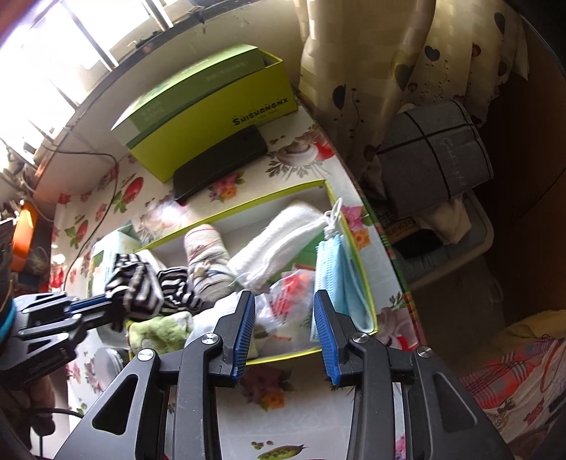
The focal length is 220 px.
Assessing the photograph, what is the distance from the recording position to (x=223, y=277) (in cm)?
19.8

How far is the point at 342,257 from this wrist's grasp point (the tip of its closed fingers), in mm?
61

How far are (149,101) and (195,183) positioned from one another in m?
0.148

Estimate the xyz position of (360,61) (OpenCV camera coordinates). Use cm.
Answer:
(11.6, -26.7, 22.8)

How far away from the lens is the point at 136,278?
0.143 meters

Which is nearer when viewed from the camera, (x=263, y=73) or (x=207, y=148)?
(x=263, y=73)

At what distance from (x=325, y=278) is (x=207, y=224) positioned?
0.468 feet

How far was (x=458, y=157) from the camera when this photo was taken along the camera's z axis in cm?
35.8

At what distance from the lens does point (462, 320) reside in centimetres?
56.2

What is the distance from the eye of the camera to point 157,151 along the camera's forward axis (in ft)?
0.940

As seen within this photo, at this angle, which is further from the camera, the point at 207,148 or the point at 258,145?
the point at 207,148

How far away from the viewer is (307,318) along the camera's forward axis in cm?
16.7

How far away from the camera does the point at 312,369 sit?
17.7 cm

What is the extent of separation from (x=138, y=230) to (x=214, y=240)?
0.204 meters

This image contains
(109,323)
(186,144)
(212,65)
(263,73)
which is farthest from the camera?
(186,144)

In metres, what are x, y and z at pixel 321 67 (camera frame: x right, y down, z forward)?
(0.056, -0.254, 0.241)

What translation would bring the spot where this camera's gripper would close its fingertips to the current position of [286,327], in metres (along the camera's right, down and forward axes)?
(0.002, 0.031, 0.030)

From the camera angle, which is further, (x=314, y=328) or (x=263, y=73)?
(x=263, y=73)

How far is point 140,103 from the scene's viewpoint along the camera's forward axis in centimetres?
22.4

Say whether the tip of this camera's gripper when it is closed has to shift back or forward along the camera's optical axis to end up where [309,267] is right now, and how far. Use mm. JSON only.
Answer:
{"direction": "forward", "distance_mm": 62}

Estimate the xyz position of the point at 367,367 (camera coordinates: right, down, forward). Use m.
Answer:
(0.029, 0.044, 0.062)

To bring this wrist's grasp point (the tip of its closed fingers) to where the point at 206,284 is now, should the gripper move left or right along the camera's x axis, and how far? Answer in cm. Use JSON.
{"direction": "left", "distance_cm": 7.2}

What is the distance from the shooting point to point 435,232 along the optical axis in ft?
1.455

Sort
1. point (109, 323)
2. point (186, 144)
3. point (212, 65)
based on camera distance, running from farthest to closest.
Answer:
point (186, 144) > point (212, 65) > point (109, 323)

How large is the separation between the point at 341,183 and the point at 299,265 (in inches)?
4.35

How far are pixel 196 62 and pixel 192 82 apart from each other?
0.392 ft

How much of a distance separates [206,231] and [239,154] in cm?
13.7
